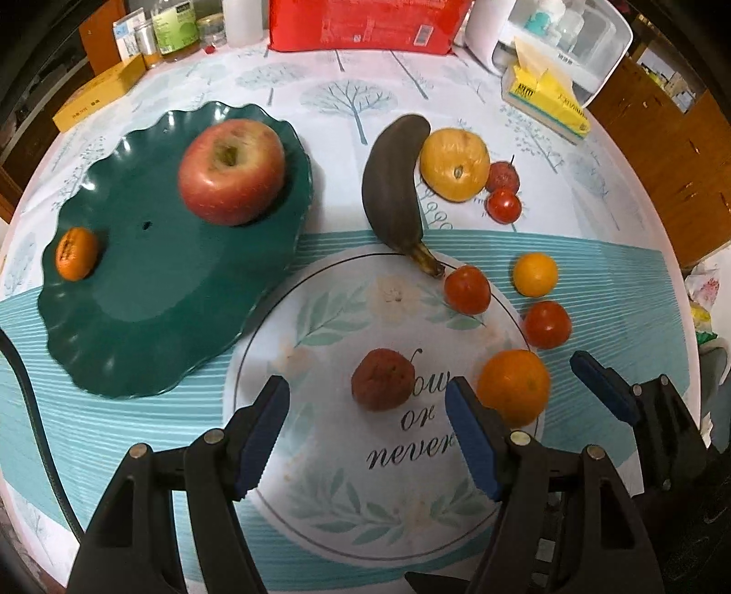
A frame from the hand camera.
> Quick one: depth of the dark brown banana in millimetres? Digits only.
158
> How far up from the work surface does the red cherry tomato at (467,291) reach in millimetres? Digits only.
25
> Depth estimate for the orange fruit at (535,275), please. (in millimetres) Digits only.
160
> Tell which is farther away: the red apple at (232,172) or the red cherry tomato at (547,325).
red cherry tomato
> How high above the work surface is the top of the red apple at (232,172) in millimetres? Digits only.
63
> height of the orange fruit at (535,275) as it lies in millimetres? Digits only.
28
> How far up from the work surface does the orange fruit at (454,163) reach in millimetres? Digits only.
50
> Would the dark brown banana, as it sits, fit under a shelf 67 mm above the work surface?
yes
